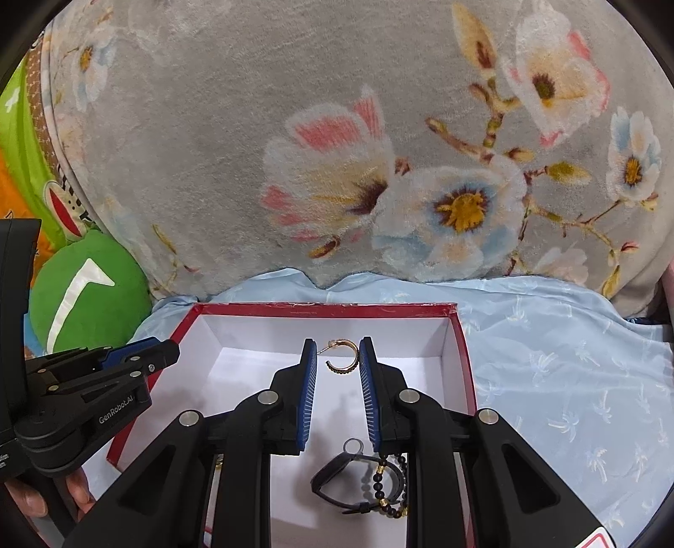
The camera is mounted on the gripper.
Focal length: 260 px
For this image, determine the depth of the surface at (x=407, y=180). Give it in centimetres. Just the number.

28.0

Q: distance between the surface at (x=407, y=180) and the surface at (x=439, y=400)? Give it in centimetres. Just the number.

25.1

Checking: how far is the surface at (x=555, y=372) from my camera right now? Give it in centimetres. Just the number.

23.5

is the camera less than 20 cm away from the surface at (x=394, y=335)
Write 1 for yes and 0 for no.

0

